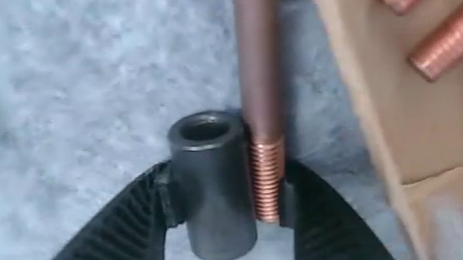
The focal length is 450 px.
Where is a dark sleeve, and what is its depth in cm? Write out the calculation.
Location: (210, 185)
Edge pixels: (168, 191), (251, 183)
Size in the image = √((251 - 168)² + (191 - 183)²) = 83 px
Actual size ≈ 2.0 cm
Distance = focal length × actual size / size in the image = 450 × 2.0 / 83 = 10.8 cm
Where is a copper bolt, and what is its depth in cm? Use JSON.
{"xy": [252, 50], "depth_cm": 10.0}
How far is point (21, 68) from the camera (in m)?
0.108
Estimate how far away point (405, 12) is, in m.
0.102
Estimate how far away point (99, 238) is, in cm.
9.3
